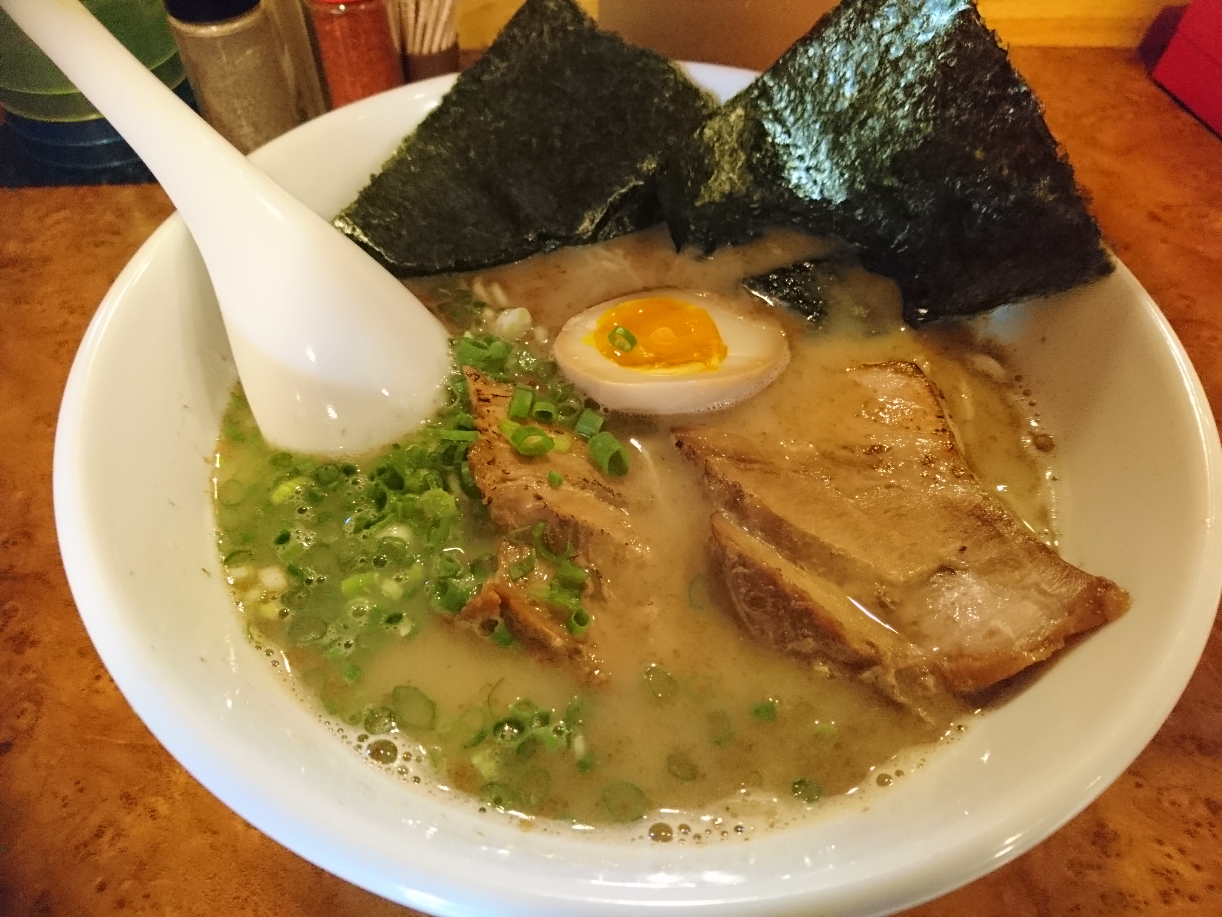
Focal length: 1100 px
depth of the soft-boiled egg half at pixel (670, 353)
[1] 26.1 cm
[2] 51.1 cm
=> [1] 26.1 cm
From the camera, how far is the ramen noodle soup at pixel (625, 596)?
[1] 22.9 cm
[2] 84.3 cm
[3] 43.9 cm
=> [1] 22.9 cm
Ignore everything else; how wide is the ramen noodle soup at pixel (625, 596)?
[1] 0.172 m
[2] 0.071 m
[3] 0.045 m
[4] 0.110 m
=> [1] 0.172 m
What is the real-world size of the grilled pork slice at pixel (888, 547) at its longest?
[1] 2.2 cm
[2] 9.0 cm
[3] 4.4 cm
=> [2] 9.0 cm
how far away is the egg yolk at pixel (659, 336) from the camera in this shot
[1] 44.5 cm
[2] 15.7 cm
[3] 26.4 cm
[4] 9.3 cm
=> [3] 26.4 cm
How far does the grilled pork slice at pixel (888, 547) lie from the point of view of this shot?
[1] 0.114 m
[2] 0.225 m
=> [2] 0.225 m
